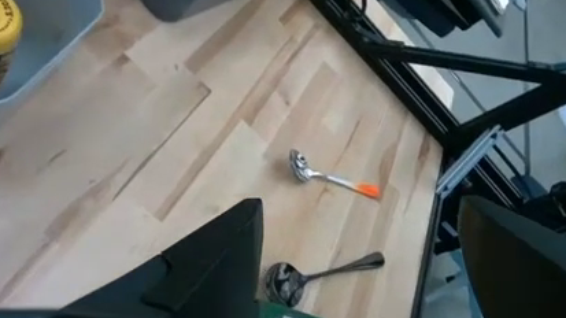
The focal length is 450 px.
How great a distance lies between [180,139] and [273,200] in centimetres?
11.9

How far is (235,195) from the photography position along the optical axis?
0.46 m

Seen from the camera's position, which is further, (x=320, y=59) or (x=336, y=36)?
(x=336, y=36)

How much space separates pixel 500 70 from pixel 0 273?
64.4 centimetres

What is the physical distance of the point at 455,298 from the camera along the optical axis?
198.1cm

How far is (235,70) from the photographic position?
0.53 m

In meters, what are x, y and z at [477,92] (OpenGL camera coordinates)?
(1.363, 0.465, -2.976)

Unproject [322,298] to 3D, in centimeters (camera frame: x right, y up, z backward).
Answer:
(4.4, -14.8, -47.9)

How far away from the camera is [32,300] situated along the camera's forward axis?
1.070 ft

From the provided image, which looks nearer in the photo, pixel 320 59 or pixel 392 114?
pixel 320 59

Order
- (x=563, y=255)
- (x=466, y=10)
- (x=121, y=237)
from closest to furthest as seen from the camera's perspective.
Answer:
(x=563, y=255) < (x=121, y=237) < (x=466, y=10)

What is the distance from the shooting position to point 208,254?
77mm

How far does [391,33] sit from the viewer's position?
796mm

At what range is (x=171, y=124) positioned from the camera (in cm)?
44.8

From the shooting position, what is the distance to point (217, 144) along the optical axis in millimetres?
472

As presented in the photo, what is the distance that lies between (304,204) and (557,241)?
441mm

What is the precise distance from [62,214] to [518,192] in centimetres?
79.4

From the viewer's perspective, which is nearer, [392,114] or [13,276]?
[13,276]

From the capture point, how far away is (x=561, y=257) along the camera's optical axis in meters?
0.07

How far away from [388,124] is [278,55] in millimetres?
215

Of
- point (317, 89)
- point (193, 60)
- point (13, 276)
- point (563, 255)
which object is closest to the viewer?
point (563, 255)

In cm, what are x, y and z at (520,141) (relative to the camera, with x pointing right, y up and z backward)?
(181.2, 13.0, -323.3)

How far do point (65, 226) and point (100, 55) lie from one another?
16.5 centimetres
